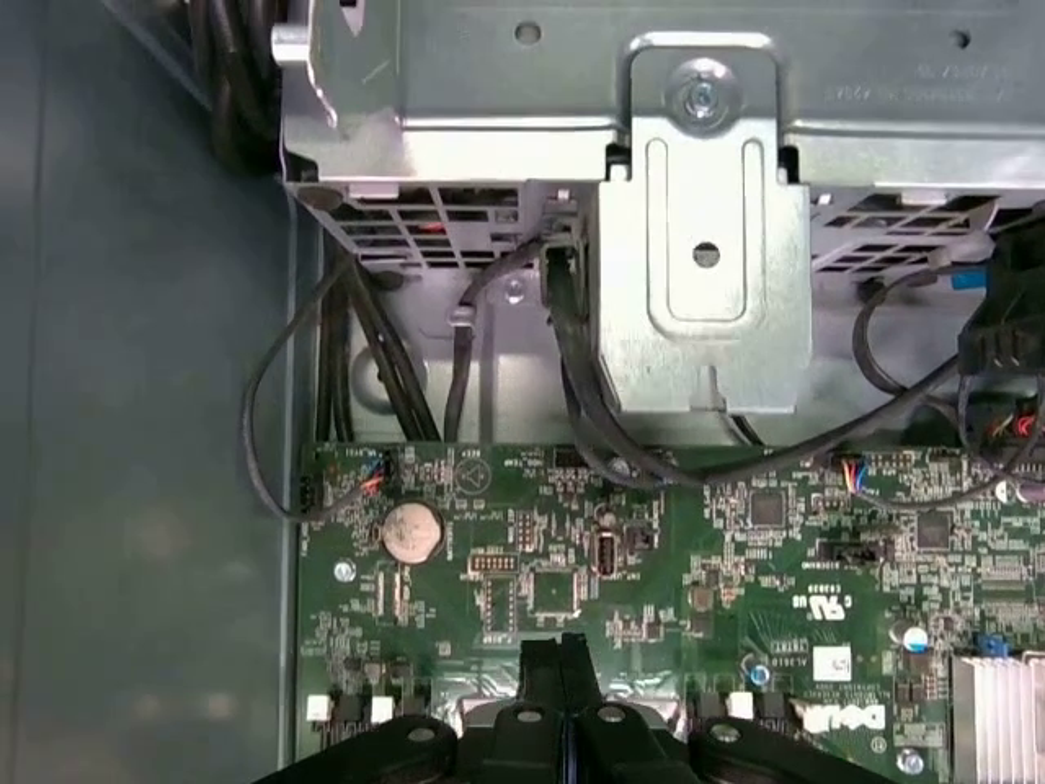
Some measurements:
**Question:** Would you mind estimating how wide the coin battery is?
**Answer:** 0.020 meters

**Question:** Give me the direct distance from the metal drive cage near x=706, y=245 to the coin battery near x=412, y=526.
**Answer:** 0.131 meters

